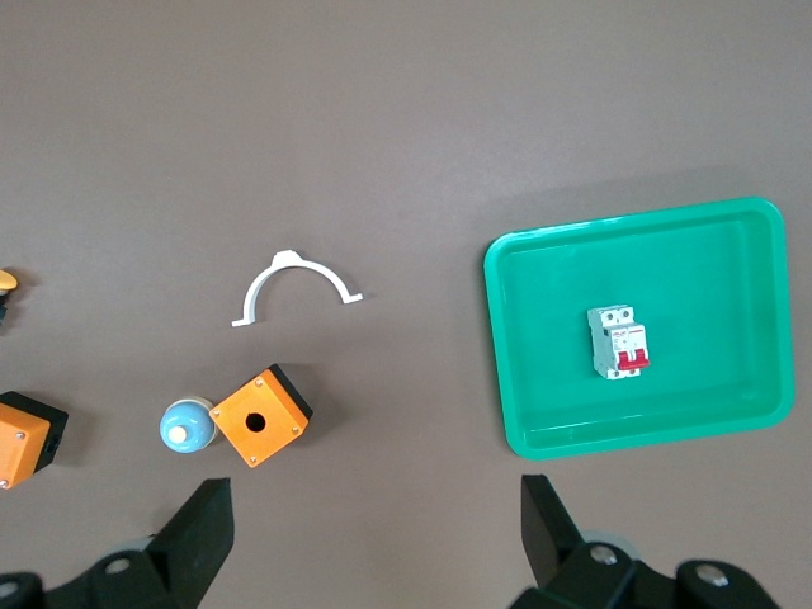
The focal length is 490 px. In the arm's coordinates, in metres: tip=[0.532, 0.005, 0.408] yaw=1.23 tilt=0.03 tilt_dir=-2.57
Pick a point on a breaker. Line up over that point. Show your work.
Breaker: at (618, 336)
Where the gripper would land: (405, 323)
Offset right in the picture ≈ 0.224 m
Offset up in the picture ≈ -0.009 m
Picture right, in the arm's axes = (cos(yaw), sin(yaw)) = (cos(1.23), sin(1.23)) = (0.334, 0.942)
Picture up, in the arm's axes = (-sin(yaw), cos(yaw)) = (-0.942, 0.334)
Move = offset right × picture right + offset up × picture up = 0.224 × (0.334, 0.942) + (-0.009) × (-0.942, 0.334) = (0.083, 0.208) m
New position = tip + move = (0.532, 0.005) + (0.083, 0.208) = (0.615, 0.213) m
Distance to move = √(0.083² + 0.208²) = 0.224 m
Lined up to begin with (within 0.02 m)? 0.224 ≥ 0.02, so no
